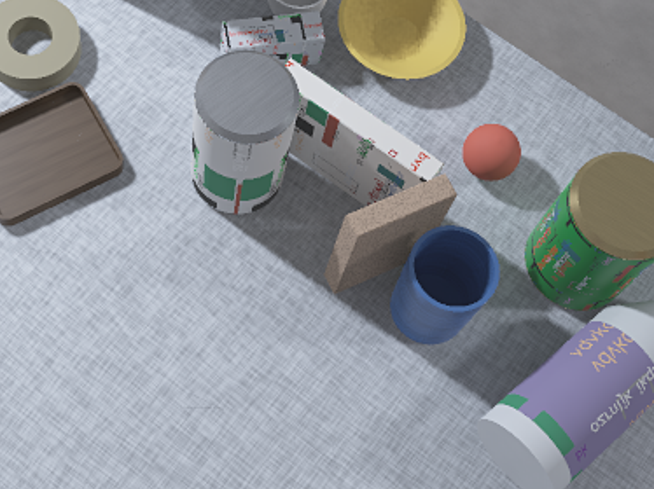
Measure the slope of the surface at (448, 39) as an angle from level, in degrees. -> ~42 deg
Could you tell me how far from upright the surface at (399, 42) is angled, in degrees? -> ~90 deg
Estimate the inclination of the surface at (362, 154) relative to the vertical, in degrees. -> ~0 deg
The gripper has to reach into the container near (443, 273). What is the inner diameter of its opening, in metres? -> ~0.05 m
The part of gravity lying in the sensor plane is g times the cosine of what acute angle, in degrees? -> ~68 deg
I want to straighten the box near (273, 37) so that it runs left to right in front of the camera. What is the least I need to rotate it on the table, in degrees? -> ~11 deg
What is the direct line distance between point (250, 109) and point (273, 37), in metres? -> ~0.14 m
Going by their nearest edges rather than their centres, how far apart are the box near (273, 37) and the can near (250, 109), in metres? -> ~0.05 m
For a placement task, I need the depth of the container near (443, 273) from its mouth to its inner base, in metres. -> ~0.08 m
